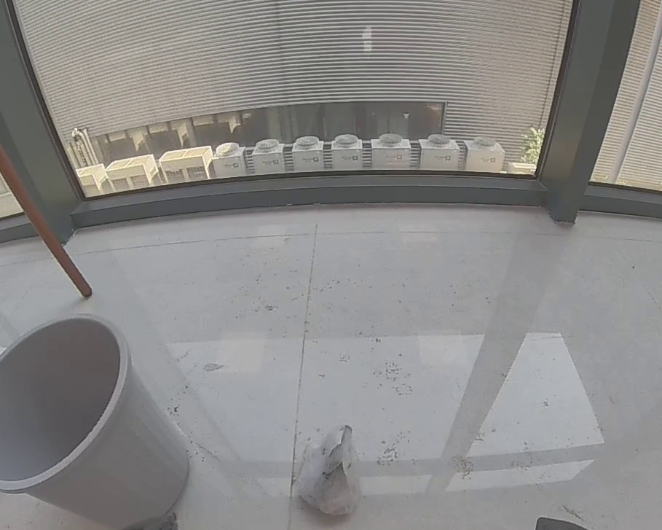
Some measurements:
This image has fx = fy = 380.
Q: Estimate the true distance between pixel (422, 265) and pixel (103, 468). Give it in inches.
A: 28.1 inches.
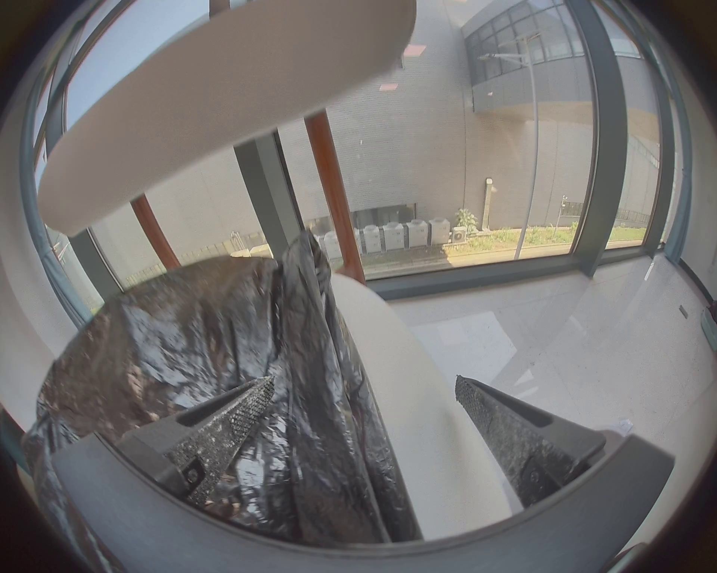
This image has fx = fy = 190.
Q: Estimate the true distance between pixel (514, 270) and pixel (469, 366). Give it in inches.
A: 21.0 inches.
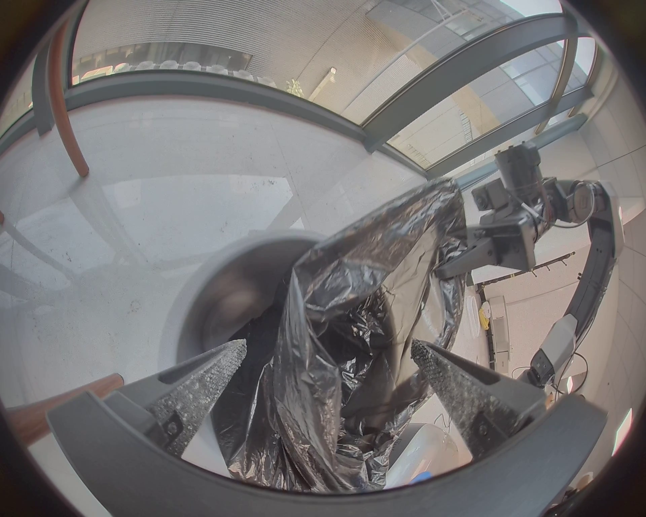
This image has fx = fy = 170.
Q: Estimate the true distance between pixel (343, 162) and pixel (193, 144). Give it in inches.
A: 25.5 inches.
